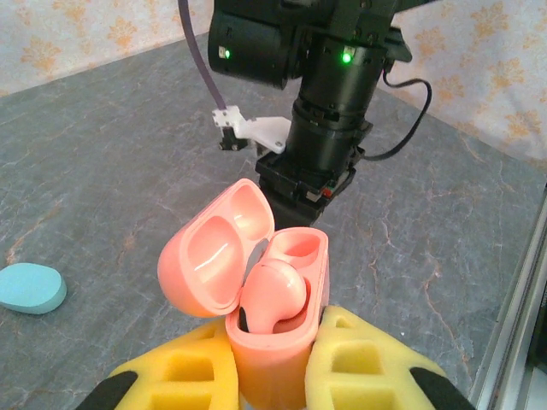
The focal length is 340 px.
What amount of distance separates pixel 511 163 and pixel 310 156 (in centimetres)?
48.2

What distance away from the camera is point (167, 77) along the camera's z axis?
0.594 meters

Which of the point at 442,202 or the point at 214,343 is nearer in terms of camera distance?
the point at 214,343

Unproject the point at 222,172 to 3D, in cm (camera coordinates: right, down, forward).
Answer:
(-6.4, -4.6, 46.1)

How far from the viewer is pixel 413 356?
0.063m

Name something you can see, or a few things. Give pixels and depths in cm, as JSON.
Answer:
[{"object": "pink charging case", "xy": [267, 354], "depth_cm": 6.8}]

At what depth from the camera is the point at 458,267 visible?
1.352 ft

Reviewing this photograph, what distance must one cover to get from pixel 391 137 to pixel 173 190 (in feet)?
1.221

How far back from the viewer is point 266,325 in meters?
0.075

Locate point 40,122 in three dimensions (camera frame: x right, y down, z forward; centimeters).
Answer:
(-32.6, -11.9, 47.5)

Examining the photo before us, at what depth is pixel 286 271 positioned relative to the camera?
74mm

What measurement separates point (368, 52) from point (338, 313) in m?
0.195

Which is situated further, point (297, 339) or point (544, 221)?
point (544, 221)

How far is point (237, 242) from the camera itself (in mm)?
91

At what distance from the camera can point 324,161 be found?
277mm

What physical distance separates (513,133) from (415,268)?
15.86 inches

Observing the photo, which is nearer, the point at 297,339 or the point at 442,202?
the point at 297,339

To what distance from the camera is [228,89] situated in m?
0.595
